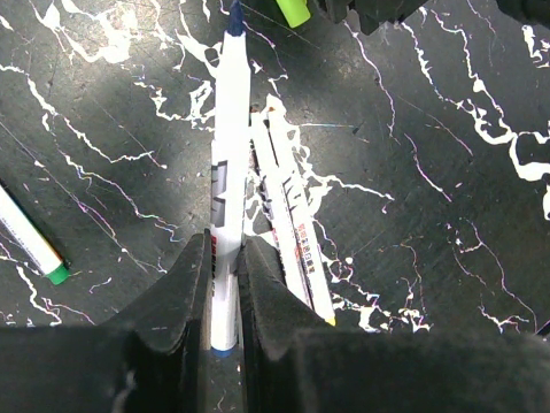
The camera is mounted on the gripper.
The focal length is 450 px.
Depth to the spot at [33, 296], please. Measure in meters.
0.216 meters
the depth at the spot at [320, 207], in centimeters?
25.3 centimeters
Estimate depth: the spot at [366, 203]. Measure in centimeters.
26.1 centimeters
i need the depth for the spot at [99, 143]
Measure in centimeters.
20.7 centimeters
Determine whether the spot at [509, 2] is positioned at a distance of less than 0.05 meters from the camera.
nope
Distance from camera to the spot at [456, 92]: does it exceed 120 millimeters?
yep
